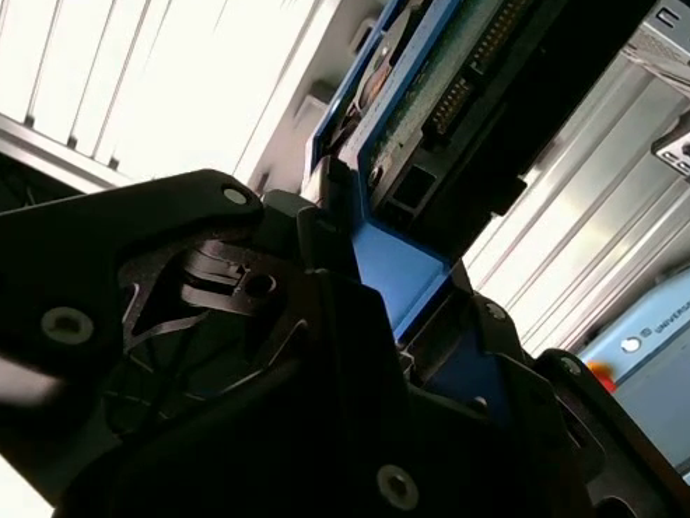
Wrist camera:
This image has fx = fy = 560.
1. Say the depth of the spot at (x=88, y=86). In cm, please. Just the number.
46.2
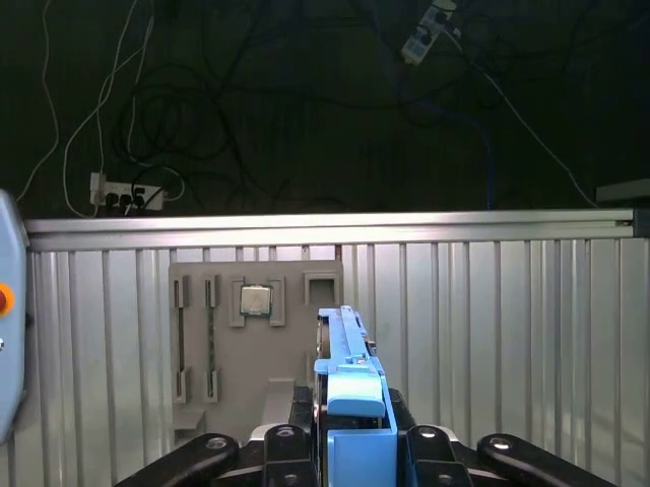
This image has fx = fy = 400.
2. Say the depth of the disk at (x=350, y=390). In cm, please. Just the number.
12.1
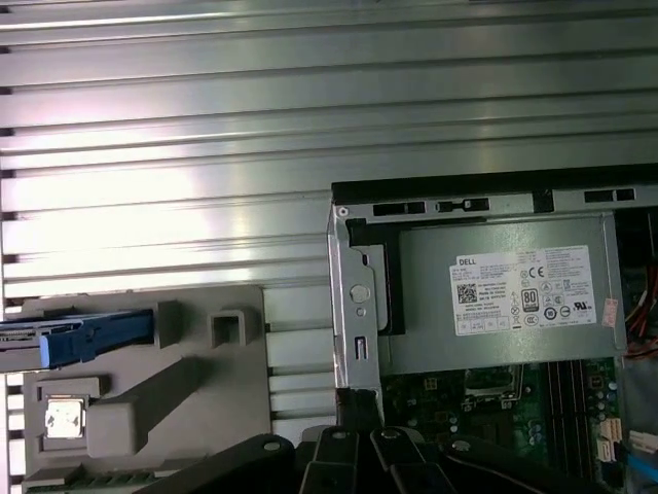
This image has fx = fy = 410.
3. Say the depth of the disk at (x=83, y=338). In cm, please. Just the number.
23.4
